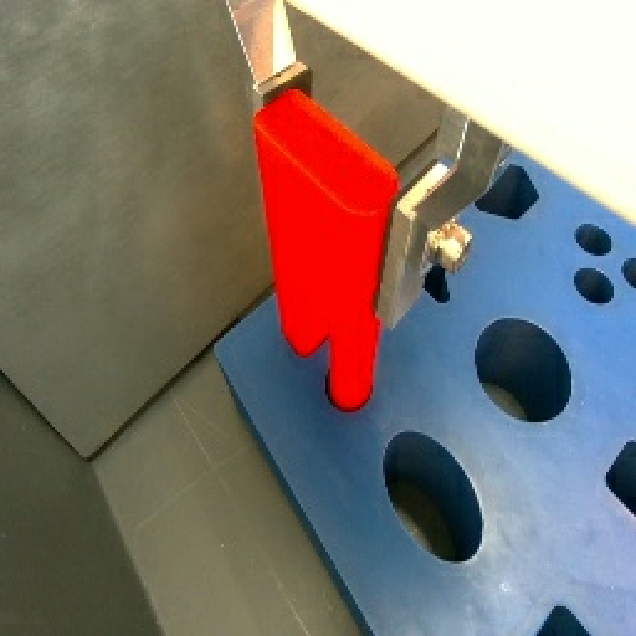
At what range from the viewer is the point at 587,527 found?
15.5 cm

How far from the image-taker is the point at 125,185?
23.2cm

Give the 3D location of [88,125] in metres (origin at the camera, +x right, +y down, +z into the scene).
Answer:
(-0.128, -0.085, 0.223)

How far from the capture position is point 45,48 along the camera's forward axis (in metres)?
0.213

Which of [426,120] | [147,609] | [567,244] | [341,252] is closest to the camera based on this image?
[341,252]

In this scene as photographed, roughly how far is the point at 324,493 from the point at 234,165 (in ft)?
0.567

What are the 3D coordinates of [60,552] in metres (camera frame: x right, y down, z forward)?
(-0.111, 0.077, 0.170)

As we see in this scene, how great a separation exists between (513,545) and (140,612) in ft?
0.560

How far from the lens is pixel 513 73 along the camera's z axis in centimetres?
6.6

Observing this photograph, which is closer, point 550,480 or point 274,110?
point 274,110

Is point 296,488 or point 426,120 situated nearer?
point 296,488

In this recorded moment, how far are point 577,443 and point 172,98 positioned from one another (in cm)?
26.1

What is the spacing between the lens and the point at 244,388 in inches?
7.63

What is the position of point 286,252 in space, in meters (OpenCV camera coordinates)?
(-0.009, -0.020, 0.156)

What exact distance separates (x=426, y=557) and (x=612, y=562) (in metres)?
0.070

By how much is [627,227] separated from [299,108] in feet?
0.659

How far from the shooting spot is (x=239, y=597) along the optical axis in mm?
192

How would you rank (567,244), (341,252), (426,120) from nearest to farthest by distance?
(341,252) < (567,244) < (426,120)

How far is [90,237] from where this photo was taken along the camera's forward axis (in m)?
0.224

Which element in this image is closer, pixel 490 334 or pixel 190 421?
pixel 490 334

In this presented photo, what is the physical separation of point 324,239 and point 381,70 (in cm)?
23.1

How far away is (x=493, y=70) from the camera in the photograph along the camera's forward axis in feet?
0.224

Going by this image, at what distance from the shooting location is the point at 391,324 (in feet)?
0.442
